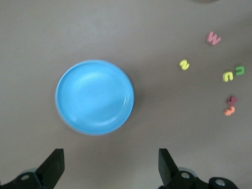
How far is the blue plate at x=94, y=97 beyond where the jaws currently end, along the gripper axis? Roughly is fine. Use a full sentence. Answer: Along the tool axis, the blue plate at x=94, y=97 sits beyond the tool tip by 0.27 meters.
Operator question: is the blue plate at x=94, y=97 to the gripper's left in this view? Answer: yes
